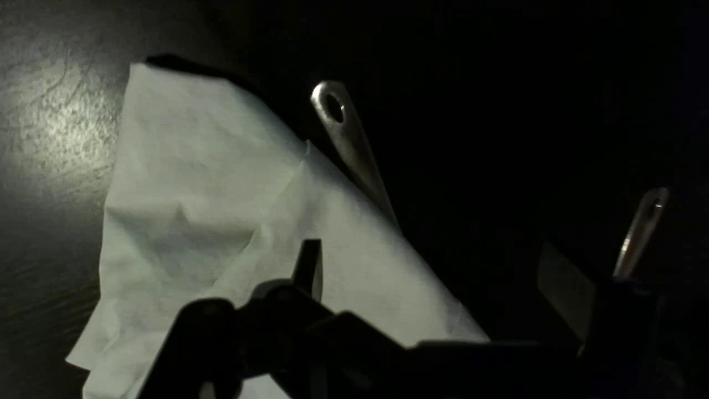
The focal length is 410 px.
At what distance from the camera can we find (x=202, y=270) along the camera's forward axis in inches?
9.76

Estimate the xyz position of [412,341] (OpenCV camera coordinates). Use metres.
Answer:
(0.038, 0.095, 0.277)

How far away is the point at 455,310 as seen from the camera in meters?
0.274

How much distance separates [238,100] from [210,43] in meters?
0.031

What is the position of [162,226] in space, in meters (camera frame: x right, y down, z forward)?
(-0.110, 0.015, 0.232)

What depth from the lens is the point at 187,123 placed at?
213 millimetres

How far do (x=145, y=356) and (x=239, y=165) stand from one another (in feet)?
0.438

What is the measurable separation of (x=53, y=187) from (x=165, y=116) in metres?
0.075

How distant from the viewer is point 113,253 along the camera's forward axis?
23.3 cm

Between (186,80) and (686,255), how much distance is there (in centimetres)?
36.7

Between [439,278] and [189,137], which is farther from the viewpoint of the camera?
[439,278]

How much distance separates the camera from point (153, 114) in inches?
8.22

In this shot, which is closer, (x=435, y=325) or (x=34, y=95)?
(x=34, y=95)

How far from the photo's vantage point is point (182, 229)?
235 mm

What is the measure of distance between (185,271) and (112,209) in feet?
0.177

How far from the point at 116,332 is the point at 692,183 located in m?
0.395

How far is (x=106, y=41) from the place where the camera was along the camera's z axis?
198 mm

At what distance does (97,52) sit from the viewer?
0.653ft

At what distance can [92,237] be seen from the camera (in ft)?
0.763

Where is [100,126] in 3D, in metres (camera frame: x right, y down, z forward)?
(-0.133, -0.039, 0.212)

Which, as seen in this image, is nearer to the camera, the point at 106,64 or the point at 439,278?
the point at 106,64
